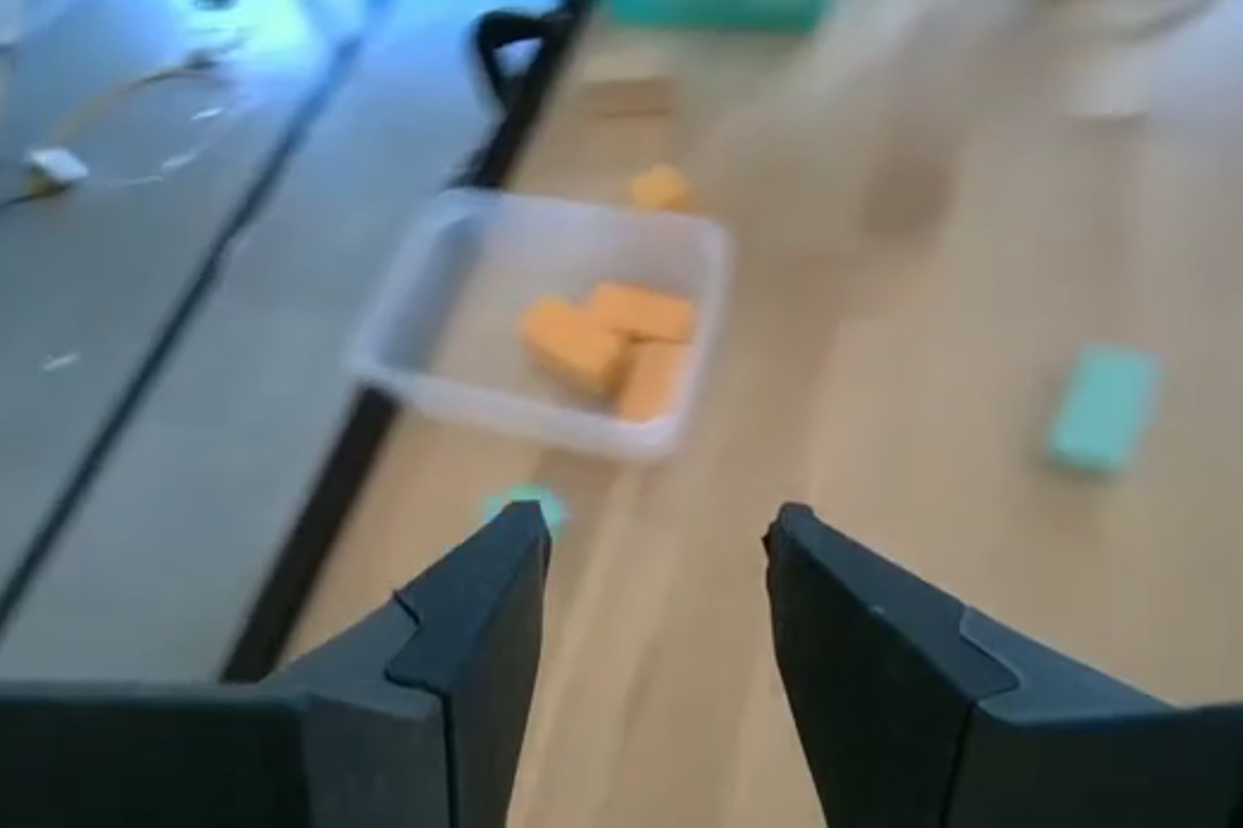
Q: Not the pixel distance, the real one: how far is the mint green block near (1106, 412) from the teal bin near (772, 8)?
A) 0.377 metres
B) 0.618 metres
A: A
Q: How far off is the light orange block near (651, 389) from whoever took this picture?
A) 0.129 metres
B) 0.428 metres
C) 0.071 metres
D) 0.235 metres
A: B
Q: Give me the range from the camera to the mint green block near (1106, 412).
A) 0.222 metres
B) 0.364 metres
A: B
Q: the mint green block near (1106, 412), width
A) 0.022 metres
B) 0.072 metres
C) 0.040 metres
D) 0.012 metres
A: C
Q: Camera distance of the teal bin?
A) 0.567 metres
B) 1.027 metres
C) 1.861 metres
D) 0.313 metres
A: A
